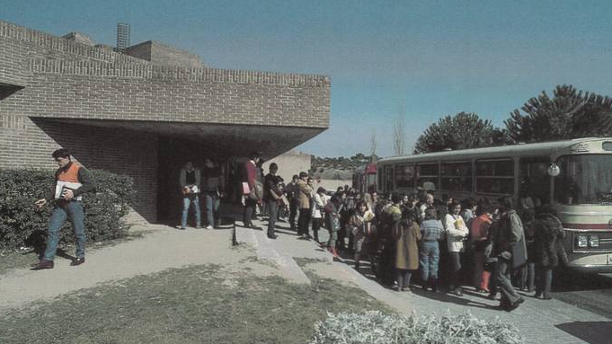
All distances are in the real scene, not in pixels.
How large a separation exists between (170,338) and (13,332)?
4.98ft

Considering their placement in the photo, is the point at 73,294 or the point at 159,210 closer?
the point at 73,294

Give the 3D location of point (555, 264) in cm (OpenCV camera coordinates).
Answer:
(461, 171, 753)

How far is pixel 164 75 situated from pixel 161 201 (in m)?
6.07

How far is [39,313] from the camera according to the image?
4370 mm

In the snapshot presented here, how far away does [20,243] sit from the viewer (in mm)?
7357

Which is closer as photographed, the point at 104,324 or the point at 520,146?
the point at 104,324

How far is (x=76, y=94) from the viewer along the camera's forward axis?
9312 millimetres

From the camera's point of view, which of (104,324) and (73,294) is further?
(73,294)

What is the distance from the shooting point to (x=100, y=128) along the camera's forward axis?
10.7 meters

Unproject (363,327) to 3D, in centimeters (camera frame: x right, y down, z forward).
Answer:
(41, 111, 293)

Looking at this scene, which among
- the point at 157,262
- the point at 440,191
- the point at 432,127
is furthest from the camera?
the point at 432,127

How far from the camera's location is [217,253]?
23.9 ft

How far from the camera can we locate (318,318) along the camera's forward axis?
460 centimetres

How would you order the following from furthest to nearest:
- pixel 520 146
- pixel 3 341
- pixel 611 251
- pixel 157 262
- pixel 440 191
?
pixel 440 191, pixel 520 146, pixel 611 251, pixel 157 262, pixel 3 341

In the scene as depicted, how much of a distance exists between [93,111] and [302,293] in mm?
6821

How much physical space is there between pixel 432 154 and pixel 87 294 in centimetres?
1227

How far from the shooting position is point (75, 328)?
399 cm

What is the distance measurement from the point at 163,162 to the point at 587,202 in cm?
1233

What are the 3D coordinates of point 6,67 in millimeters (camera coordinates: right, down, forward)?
(-6471, -2254, 8905)

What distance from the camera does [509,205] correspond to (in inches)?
290

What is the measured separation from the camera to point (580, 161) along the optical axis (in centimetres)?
852

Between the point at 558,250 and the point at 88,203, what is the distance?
9.20m
